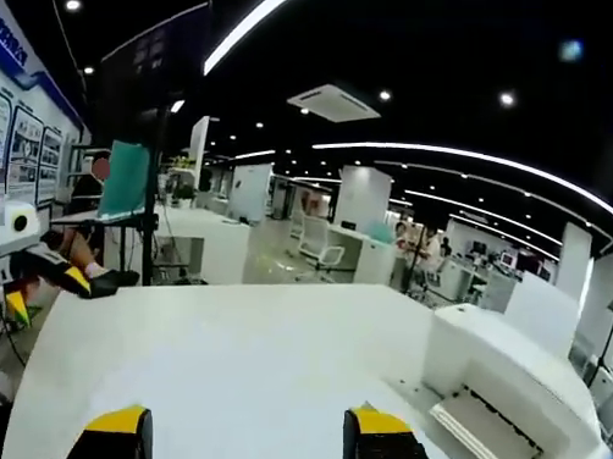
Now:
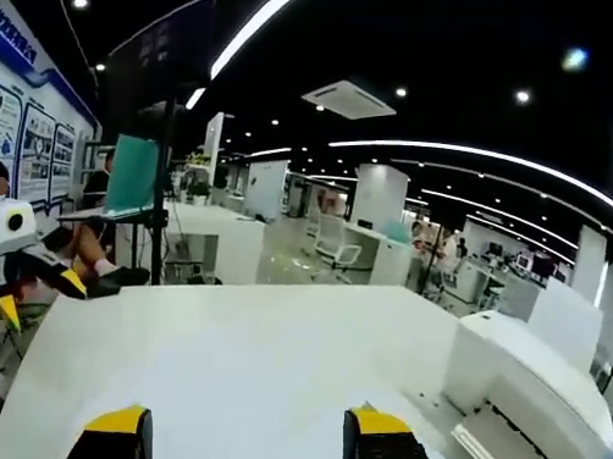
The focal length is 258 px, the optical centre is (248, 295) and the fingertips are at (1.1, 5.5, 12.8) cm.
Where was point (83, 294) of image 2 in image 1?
[87, 291]
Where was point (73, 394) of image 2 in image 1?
[75, 392]
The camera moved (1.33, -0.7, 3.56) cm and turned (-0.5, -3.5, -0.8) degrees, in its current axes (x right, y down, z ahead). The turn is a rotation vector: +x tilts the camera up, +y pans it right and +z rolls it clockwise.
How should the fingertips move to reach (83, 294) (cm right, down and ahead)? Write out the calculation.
Same point in image 1: (87, 291)
Lens distortion: too large to triangulate
Estimated depth ~ 26.0 cm
Right of the camera ~ -19.4 cm
Down from the camera ~ -0.1 cm
From the fingertips = (right, down, depth) - fingertips = (-19.4, -0.1, 26.0) - (1.1, 5.5, 12.8) = (-20.5, -5.6, 13.2) cm
Between the fingers? no
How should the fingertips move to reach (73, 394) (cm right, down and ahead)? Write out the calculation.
Same point in image 1: (75, 392)
Lens distortion: too large to triangulate
Estimated depth ~ 24.6 cm
Right of the camera ~ -21.4 cm
Down from the camera ~ 12.2 cm
From the fingertips = (right, down, depth) - fingertips = (-21.4, 12.2, 24.6) - (1.1, 5.5, 12.8) = (-22.5, 6.7, 11.8) cm
Between the fingers? no
